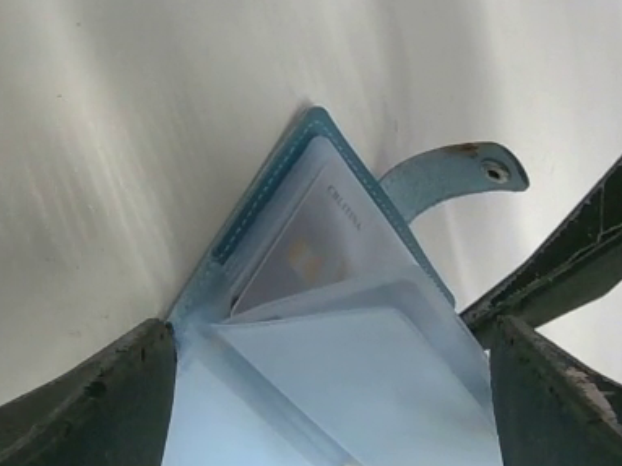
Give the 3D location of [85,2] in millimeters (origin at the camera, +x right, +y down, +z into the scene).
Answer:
(-50, -51, 159)

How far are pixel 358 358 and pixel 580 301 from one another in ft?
0.20

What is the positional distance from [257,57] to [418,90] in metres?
0.08

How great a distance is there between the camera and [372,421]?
0.621 feet

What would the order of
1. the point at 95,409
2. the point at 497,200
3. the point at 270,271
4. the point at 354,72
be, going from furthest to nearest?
the point at 497,200
the point at 354,72
the point at 270,271
the point at 95,409

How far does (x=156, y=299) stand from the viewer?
0.17 m

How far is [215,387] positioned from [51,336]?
0.137 ft

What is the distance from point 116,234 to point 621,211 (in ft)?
0.38

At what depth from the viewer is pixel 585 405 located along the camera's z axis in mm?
93

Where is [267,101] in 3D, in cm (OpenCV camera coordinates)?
(-1.2, -3.7, 20.0)

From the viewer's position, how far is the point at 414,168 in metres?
0.23

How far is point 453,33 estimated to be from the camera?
0.888 feet

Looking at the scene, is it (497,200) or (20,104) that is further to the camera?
(497,200)

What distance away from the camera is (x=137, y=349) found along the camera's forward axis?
124mm

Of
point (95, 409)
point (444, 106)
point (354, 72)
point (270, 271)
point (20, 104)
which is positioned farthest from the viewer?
point (444, 106)

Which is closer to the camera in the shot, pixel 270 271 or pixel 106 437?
pixel 106 437

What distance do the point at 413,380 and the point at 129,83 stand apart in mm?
98

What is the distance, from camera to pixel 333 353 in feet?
0.55

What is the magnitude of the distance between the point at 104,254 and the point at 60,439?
8.1 cm

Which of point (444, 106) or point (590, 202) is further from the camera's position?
point (444, 106)

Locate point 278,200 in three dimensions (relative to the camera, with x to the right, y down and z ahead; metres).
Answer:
(-0.009, -0.009, 0.193)

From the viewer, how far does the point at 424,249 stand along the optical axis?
0.848ft

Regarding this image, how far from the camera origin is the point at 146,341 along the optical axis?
12.9 cm
